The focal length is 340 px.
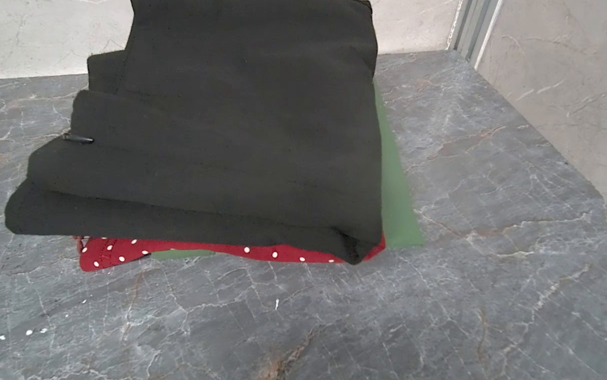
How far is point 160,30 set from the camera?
25.2cm

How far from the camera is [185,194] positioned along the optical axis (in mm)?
166

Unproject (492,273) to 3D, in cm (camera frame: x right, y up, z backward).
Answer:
(11.9, -5.0, -20.8)

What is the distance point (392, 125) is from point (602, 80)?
0.197 metres

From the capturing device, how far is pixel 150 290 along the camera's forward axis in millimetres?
201

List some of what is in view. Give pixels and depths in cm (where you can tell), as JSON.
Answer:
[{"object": "black skirt", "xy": [223, 122], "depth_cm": 20.3}, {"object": "dark green skirt", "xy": [400, 197], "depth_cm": 25.3}, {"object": "red polka-dot skirt", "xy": [258, 253]}]

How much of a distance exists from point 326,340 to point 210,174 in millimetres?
102

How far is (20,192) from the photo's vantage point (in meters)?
0.180

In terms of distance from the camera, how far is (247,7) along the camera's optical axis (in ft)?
0.855

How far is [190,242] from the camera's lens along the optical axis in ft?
0.558

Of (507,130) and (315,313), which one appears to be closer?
(315,313)

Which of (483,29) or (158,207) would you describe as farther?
(483,29)

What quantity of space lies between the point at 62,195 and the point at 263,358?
0.131 metres

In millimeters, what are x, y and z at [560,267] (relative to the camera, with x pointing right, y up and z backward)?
(165, -47, -211)

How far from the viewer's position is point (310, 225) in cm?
16.1

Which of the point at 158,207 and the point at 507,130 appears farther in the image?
the point at 507,130

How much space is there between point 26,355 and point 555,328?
287 mm

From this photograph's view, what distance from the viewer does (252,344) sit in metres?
0.179
